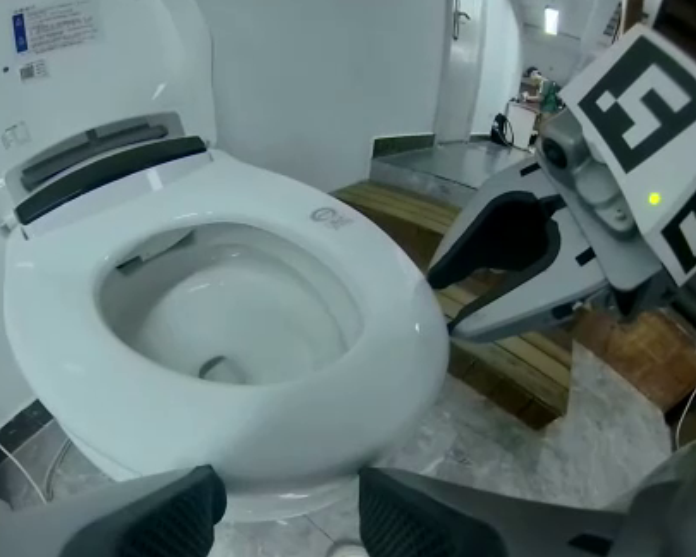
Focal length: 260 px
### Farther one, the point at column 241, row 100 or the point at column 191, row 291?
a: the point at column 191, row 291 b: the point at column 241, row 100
b: the point at column 241, row 100

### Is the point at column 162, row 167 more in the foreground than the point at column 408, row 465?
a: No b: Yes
b: Yes

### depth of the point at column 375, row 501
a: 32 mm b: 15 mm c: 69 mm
c: 69 mm

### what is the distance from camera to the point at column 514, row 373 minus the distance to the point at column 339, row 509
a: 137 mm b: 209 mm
b: 209 mm

